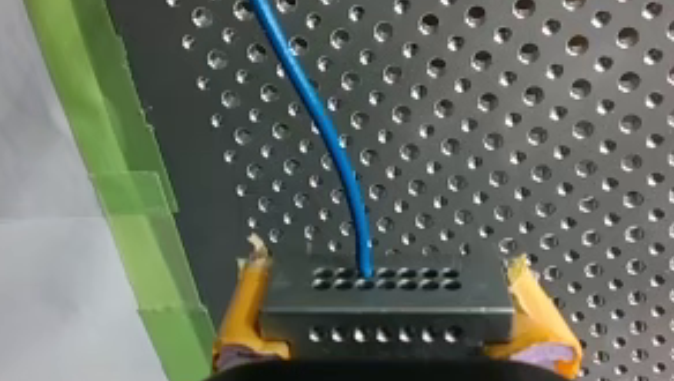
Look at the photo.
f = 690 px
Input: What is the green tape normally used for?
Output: Tape like that is normally used to stick things down or to mask off edges.
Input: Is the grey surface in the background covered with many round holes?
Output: Yes, the grey surface is dotted with many round holes.
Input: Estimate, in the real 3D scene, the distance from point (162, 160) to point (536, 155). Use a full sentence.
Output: The Euclidean distance from point (162, 160) to point (536, 155) measures 18.7 cm.
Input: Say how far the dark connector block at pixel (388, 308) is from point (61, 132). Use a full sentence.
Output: The Euclidean distance from the dark connector block at pixel (388, 308) to point (61, 132) measures 29.9 cm.
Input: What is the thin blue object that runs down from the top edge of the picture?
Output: It is a blue cable or wire.
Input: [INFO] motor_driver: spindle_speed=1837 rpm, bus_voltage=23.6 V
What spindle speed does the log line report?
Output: 1837 rpm
